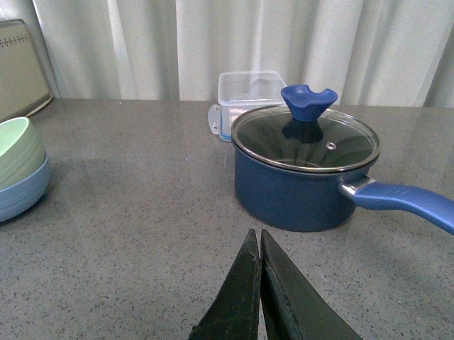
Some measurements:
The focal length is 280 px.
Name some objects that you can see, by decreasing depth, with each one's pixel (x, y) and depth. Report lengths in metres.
- clear plastic container: [239, 93], 0.679 m
- blue pot with lid: [272, 113], 0.381 m
- blue bowl: [15, 199], 0.312 m
- light green bowl: [22, 151], 0.309 m

